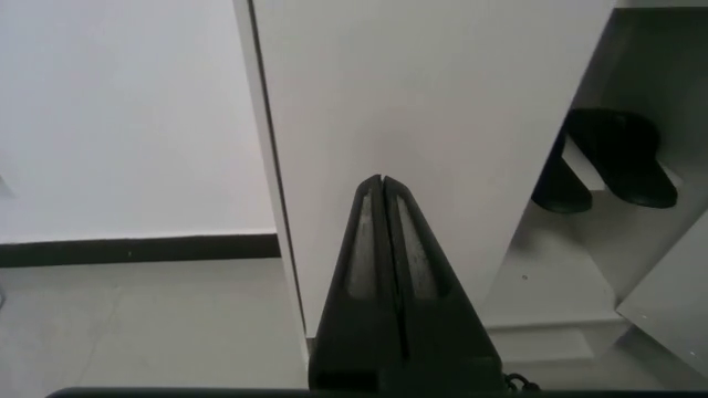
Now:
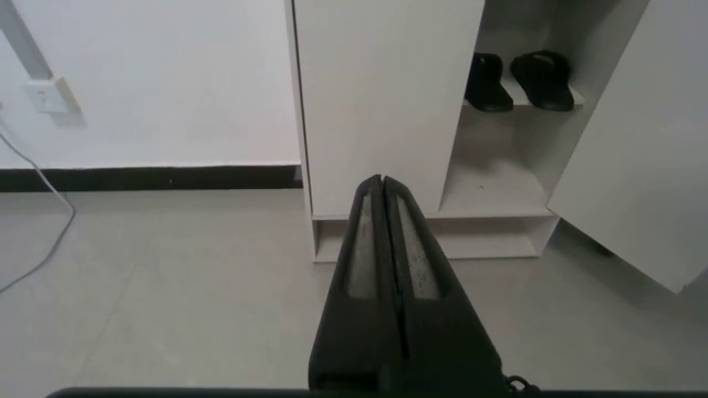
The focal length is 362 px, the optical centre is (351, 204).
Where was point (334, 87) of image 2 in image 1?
[331, 199]
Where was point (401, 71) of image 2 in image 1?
[435, 174]
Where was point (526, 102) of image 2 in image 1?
[601, 187]
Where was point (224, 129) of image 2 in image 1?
[192, 196]
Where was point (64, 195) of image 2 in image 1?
[3, 271]
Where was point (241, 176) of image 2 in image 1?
[218, 247]
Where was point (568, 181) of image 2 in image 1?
[653, 289]
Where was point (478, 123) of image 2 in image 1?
hidden
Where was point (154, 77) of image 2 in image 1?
[95, 139]
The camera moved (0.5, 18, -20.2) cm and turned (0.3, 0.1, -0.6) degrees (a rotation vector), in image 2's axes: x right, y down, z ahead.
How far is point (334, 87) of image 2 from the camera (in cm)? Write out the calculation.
Match in image 1: (331, 199)
Lens distortion: small
Corrected for the turn = (331, 199) rotated by (-0.3, -0.1, 0.6) degrees = (330, 201)
Shift in y = 201 - 87 = 114 px
Pixels from centre = 201 - 204 = -3 px
Depth = (focal length * move down - pixels from centre * move ahead) / shift = (362 * 18 - (-3) * (-20.2)) / 114 = (6516 - 60.6) / 114 = 6455.4 / 114 = 56.6 cm
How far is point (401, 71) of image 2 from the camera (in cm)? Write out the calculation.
Match in image 1: (435, 174)
Lens distortion: small
Corrected for the turn = (435, 174) rotated by (-0.3, -0.1, 0.6) degrees = (435, 177)
Shift in y = 177 - 71 = 106 px
Pixels from centre = 177 - 204 = -27 px
Depth = (focal length * move down - pixels from centre * move ahead) / shift = (362 * 18 - (-27) * (-20.2)) / 106 = (6516 - 545.4) / 106 = 5970.6 / 106 = 56.3 cm
